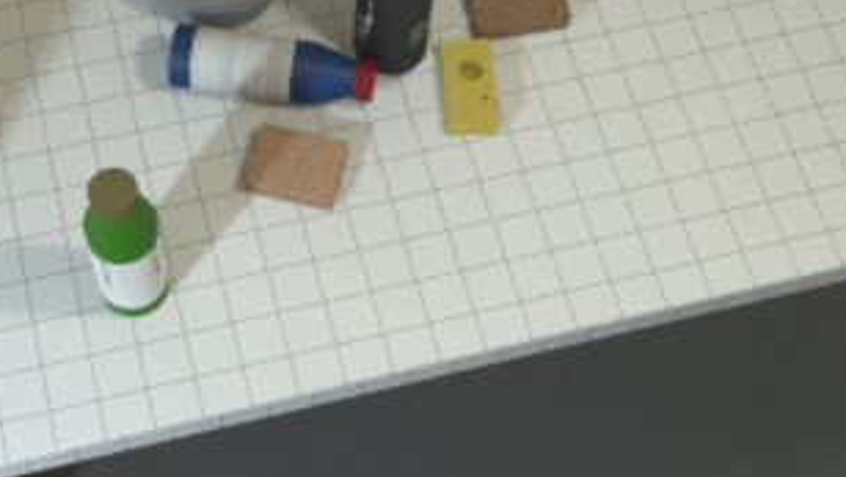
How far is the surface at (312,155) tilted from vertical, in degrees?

90°

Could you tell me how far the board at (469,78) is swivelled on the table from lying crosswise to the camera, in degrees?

85°

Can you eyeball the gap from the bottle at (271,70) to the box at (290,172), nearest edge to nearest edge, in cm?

1.8 cm

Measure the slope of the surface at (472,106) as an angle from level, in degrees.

1°

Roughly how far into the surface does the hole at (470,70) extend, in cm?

1.2 cm

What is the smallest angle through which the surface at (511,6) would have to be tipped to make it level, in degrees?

0°

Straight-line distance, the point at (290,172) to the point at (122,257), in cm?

16.1 cm

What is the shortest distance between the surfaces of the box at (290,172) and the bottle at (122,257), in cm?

7.7 cm

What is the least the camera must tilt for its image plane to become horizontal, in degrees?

27°

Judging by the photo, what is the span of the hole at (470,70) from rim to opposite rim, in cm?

1.8 cm

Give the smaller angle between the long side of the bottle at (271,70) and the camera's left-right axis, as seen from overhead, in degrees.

7°

